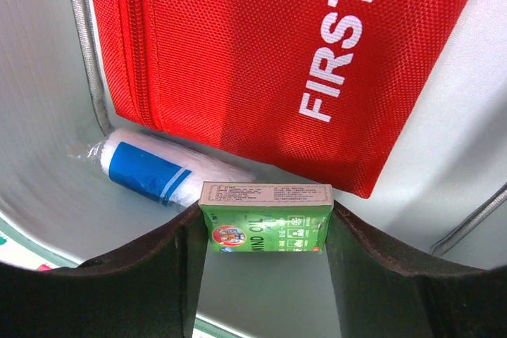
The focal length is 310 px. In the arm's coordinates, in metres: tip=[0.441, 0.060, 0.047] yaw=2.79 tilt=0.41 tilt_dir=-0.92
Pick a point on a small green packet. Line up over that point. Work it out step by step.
Small green packet: at (263, 216)
Where the gripper would land: (266, 205)
Gap right in the picture ≈ 0.004 m
Gap up in the picture ≈ 0.011 m, ignoring height (the point only appears below the landing spot because of the viewpoint)
Picture right, in the arm's axes = (cos(yaw), sin(yaw)) = (cos(2.79), sin(2.79)) = (-0.939, 0.344)
Picture up, in the arm's axes = (-sin(yaw), cos(yaw)) = (-0.344, -0.939)
Move = gap right × picture right + gap up × picture up = 0.004 × (-0.939, 0.344) + 0.011 × (-0.344, -0.939) = (-0.008, -0.009) m
Goal = tip + move = (0.441, 0.060) + (-0.008, -0.009) = (0.433, 0.051) m
Distance to move = √((-0.008)² + (-0.009)²) = 0.012 m
Already lined up (within 0.02 m)? 0.012 < 0.02, so yes
